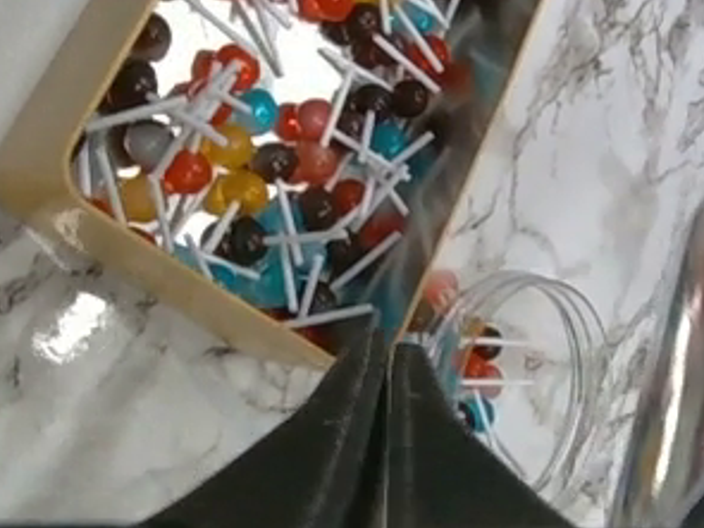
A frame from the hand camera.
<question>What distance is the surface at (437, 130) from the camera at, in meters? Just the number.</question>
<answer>0.326</answer>
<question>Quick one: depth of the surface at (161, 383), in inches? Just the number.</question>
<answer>11.4</answer>
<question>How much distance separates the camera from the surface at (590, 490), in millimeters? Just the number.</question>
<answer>425</answer>
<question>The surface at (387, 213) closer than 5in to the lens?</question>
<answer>nope</answer>
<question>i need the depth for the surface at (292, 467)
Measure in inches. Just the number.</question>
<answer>3.7</answer>
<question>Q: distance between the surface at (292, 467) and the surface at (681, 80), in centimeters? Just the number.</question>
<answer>42.4</answer>
